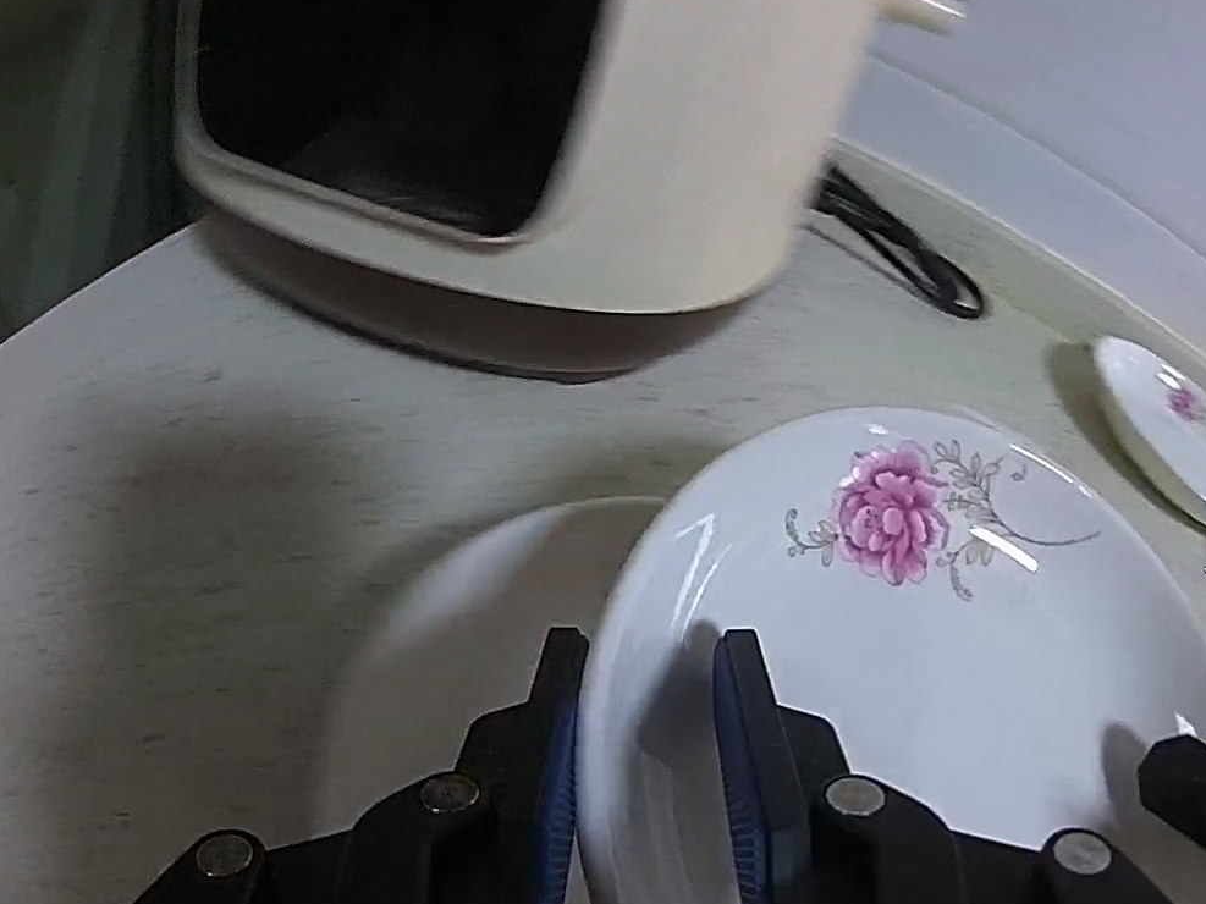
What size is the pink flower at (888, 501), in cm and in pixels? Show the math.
True size ≈ 3.0 cm
Endpoints: (881, 449), (901, 583)
Size in pixels = √((901 − 881)² + (583 − 449)²) = 135 px
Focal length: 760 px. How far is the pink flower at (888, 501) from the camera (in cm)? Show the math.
Distance = focal length × true size / size in pixels = 760 × 3.0 / 135 = 16.9 cm
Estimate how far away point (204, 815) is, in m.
0.121
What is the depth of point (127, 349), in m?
0.196
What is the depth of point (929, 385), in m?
0.321
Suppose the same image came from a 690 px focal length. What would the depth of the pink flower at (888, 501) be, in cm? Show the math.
Distance = focal length × true size / size in pixels = 690 × 3.0 / 135 = 15.3 cm
